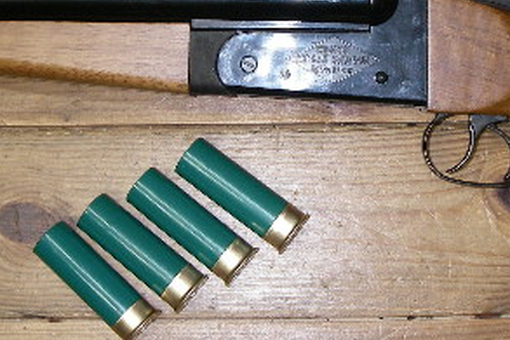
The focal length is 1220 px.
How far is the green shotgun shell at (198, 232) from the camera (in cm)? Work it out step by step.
Edges: (135, 181), (242, 269)
Actual size ≈ 6.6 cm
Apparent size = √((242 - 135)² + (269 - 181)²) = 139 px
Distance = focal length · actual size / apparent size = 1220 · 6.6 / 139 = 57.9 cm
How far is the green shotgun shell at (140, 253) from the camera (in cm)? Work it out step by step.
Edges: (87, 206), (192, 295)
Actual size ≈ 6.6 cm
Apparent size = √((192 - 87)² + (295 - 206)²) = 138 px
Distance = focal length · actual size / apparent size = 1220 · 6.6 / 138 = 58.3 cm
